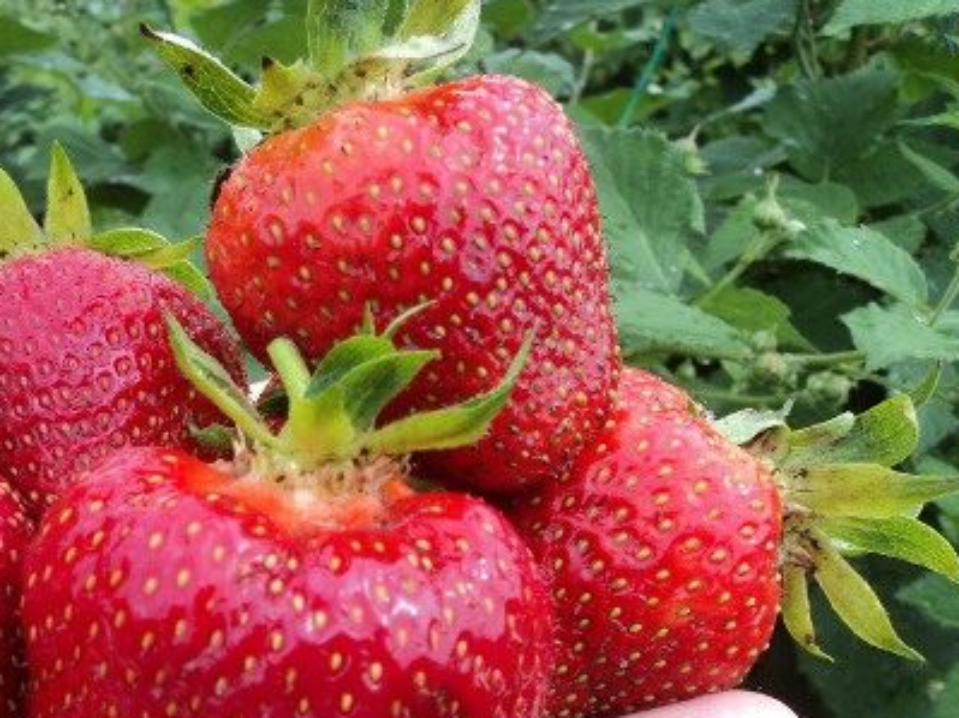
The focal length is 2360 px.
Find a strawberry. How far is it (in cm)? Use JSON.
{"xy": [270, 704], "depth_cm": 24.7}
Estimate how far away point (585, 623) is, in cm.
29.4
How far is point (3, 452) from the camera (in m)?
0.292
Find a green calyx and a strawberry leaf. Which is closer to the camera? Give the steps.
Green calyx: at (342, 402), depth ≈ 24.9 cm
Strawberry leaf: at (868, 491), depth ≈ 29.3 cm
Comparison: 24.9 < 29.3
Closer: green calyx
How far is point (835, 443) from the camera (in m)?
0.298
